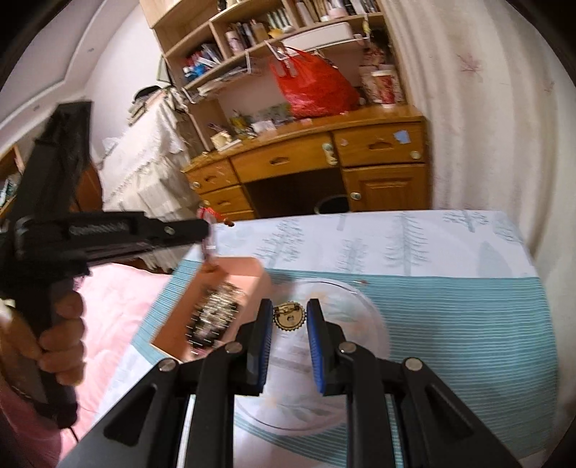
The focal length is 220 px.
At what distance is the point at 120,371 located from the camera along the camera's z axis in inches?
10.82

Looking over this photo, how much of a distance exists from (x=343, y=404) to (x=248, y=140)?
105.2 centimetres

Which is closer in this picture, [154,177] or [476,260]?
[476,260]

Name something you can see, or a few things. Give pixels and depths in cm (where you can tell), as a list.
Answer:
- clear glass plate [363, 306]
- pink tray [248, 273]: 34.8 cm
- blurred bracelet [209, 248]
- round gold brooch [289, 317]: 12.6 cm

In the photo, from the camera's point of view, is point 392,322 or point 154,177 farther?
point 154,177

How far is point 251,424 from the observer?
17.7cm

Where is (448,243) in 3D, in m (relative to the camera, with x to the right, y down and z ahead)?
(0.230, -0.006, 0.259)

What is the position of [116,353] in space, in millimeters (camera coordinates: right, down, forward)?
(-572, 350, 496)

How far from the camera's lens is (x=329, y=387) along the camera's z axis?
0.061 metres

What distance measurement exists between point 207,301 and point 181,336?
71 millimetres

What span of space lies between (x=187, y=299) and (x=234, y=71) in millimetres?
1111

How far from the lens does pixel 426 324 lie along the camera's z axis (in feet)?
0.647

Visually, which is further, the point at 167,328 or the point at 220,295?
the point at 220,295

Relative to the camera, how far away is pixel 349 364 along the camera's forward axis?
6.7cm

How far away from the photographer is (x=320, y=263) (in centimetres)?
32.4

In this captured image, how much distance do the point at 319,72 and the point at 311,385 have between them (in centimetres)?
98.9

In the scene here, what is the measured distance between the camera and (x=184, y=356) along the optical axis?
0.269m

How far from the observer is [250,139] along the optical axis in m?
0.963
